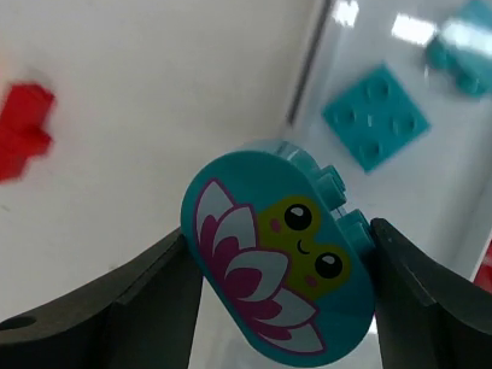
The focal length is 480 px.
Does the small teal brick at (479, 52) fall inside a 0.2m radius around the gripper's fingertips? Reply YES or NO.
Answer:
YES.
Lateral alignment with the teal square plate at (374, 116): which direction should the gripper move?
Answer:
Right.
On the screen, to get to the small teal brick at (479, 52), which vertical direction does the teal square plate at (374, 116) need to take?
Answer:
Up.
